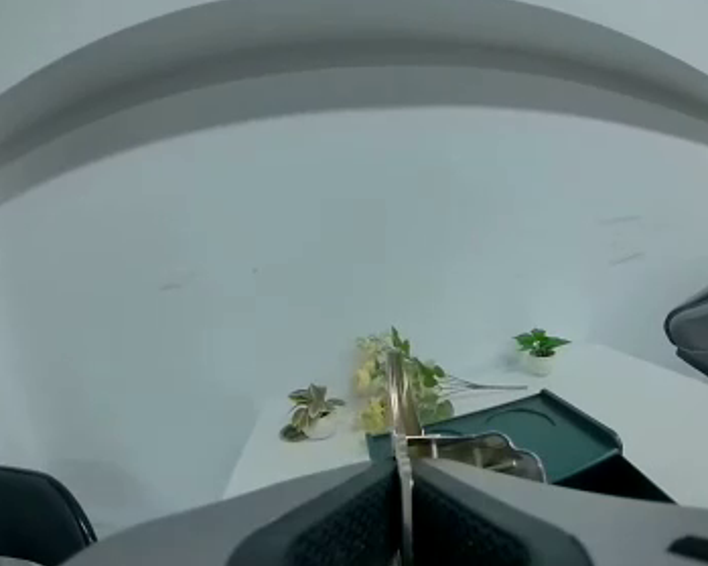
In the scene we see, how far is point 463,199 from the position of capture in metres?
0.58

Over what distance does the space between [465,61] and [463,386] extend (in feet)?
2.24

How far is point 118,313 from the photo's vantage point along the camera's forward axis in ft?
1.83

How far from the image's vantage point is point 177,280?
22.06 inches

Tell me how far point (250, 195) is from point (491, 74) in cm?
57.0

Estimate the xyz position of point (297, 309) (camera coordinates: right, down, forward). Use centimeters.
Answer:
(-10.8, 5.0, 57.8)

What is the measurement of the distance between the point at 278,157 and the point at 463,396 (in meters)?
0.56

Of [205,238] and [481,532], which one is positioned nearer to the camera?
[481,532]

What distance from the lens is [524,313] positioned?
60.7cm

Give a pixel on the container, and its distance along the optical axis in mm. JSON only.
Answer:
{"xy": [546, 437], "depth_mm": 264}

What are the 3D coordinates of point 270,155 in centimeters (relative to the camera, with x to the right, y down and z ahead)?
(-15.8, -24.0, 55.3)

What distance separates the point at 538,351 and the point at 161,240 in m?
0.77

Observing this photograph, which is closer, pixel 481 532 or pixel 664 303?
pixel 481 532

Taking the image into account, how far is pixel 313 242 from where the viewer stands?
57.1cm

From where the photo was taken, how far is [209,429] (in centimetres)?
58.5

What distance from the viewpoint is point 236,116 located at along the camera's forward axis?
543mm

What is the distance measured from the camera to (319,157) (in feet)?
1.83

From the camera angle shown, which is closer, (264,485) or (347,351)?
(264,485)
